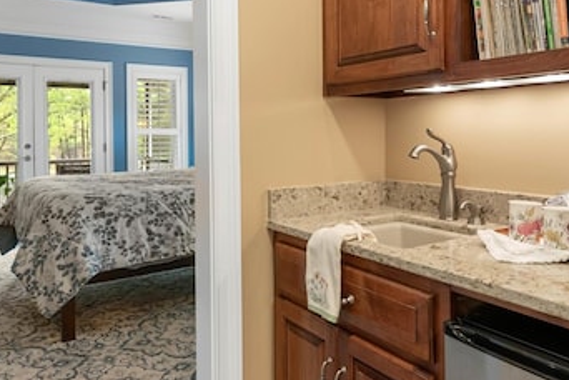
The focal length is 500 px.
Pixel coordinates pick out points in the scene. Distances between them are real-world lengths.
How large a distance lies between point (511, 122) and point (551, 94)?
16 centimetres

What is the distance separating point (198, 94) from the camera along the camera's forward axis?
1.61 meters

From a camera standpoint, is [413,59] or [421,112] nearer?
[413,59]

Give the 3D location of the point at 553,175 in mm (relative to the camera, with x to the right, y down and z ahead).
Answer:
(827, -49, 1539)

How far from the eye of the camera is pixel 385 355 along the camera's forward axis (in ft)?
4.33

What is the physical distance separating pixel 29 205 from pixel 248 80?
2415 millimetres

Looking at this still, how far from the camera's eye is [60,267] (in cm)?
295

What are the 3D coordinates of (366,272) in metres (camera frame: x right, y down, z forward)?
(0.22, 0.21, 1.35)

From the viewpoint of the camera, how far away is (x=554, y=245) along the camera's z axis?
1229 millimetres

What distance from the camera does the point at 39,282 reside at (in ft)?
9.70

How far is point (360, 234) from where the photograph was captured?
1.43 metres

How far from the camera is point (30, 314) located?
11.5 feet

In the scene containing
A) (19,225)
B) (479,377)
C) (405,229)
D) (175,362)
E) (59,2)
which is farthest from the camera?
(59,2)

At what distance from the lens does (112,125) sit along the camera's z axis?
20.8 ft

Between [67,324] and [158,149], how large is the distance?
13.7 ft

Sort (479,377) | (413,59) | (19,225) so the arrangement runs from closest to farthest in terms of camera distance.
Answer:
(479,377) → (413,59) → (19,225)

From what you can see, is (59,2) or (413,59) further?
(59,2)

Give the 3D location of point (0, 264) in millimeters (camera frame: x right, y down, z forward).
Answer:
(-2699, 684, 4816)

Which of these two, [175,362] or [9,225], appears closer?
[175,362]

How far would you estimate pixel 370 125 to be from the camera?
2.01 meters

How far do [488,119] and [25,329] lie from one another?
299cm

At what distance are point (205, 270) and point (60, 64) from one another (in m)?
5.21

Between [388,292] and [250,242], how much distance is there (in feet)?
1.90
